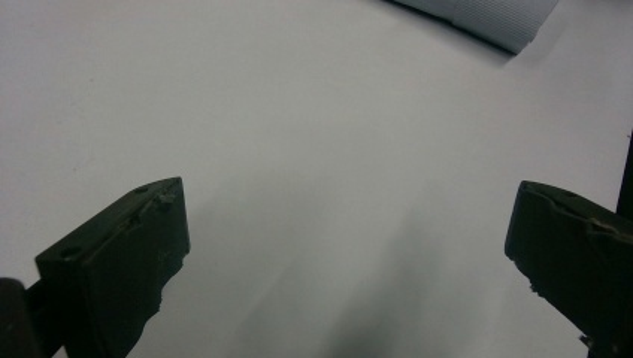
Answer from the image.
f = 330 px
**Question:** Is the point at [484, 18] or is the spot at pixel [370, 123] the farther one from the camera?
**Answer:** The point at [484, 18] sits farther back.

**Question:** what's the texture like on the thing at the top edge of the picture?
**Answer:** it has fine, closely spaced ridges or lines running along it.

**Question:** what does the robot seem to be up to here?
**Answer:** hard to tell, its gripper is open and empty

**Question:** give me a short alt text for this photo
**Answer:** an open dark gripper over a mostly bare pale surface, with part of a grey item showing at the top.

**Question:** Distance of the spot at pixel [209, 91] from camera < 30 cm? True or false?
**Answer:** true

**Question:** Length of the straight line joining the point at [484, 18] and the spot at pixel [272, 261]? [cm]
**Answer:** Roughly 22.0 cm.

